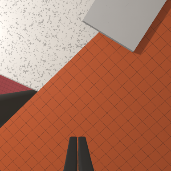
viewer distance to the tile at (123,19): 17.9 cm
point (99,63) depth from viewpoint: 18.6 cm
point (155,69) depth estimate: 18.7 cm
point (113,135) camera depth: 18.9 cm
